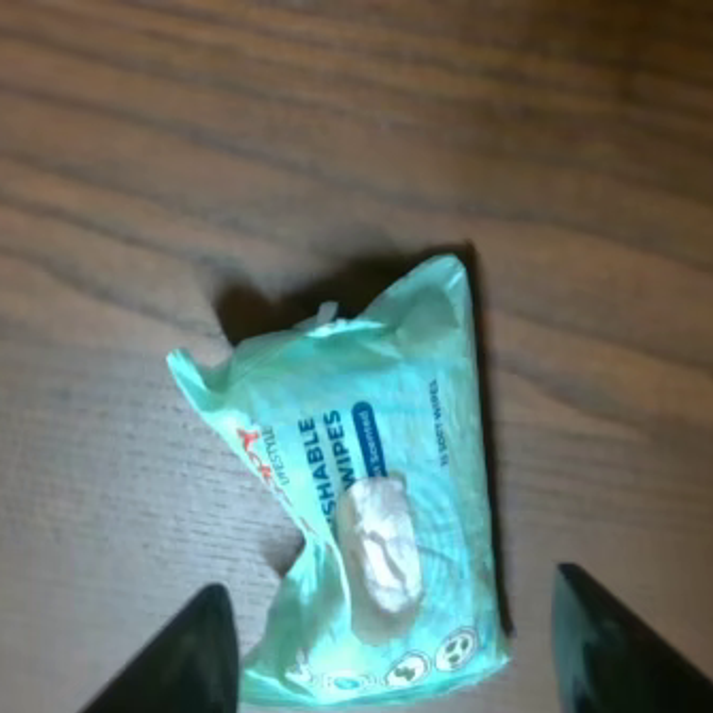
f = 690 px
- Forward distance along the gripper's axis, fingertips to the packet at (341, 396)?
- 68mm
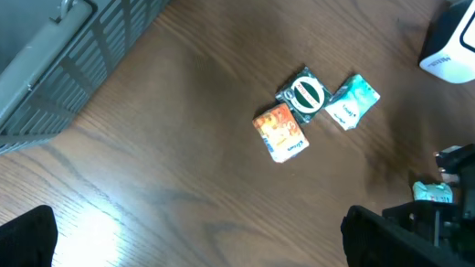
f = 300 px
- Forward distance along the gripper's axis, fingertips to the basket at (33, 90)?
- 100mm
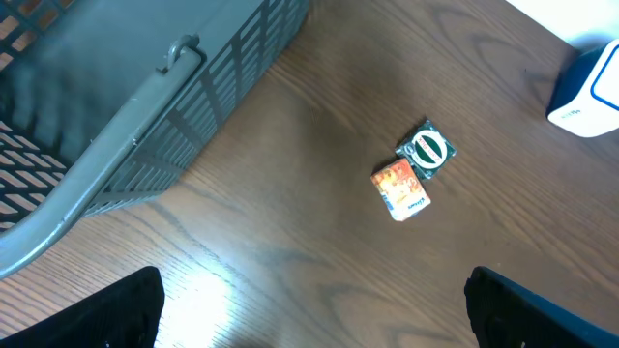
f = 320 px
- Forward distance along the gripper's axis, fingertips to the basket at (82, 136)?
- 313mm
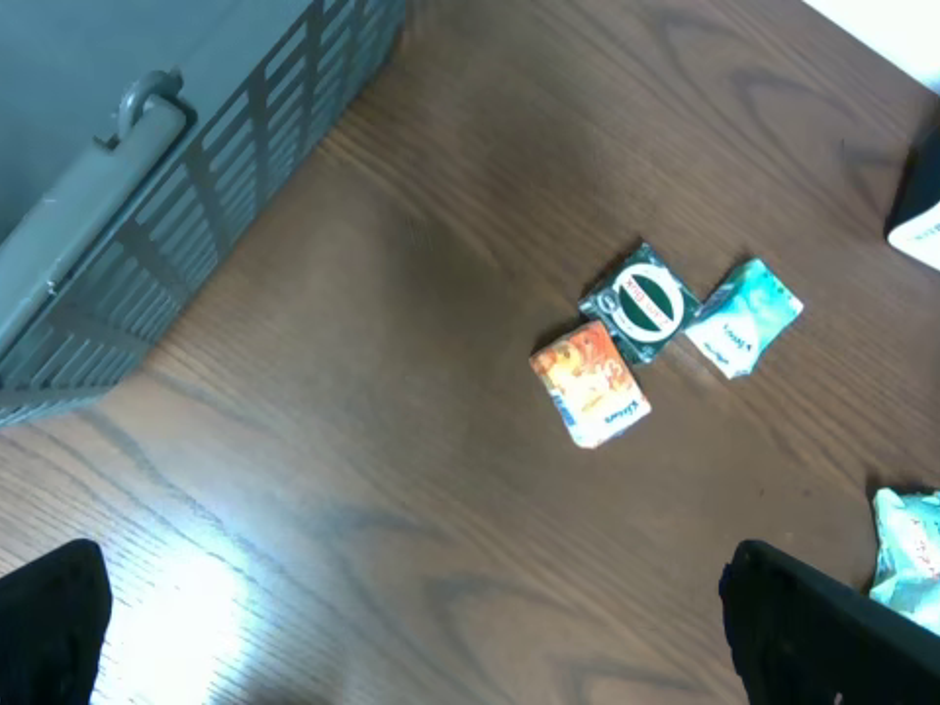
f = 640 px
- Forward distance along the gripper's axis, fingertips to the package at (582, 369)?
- 310mm
